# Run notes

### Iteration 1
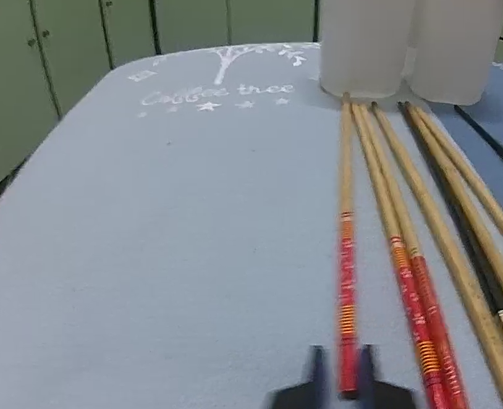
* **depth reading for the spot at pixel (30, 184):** 9.5 inches
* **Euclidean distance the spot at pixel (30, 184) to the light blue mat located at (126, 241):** 4.8 inches
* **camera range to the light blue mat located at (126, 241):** 7.1 inches

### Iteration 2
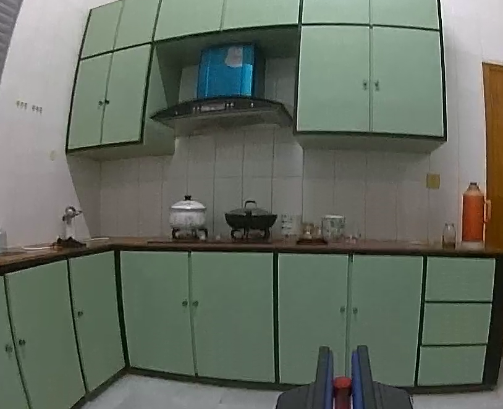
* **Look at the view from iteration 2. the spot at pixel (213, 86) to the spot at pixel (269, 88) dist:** 16.0 inches
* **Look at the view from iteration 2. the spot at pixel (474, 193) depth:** 67.5 inches
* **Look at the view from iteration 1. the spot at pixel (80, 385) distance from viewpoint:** 4.8 inches
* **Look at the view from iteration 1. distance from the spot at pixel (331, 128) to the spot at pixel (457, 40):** 5.0 inches
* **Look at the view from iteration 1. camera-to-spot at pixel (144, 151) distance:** 9.7 inches
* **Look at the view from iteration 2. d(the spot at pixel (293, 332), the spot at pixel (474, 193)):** 46.7 inches
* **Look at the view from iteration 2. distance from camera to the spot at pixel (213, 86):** 87.1 inches
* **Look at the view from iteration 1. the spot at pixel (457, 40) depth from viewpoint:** 9.5 inches
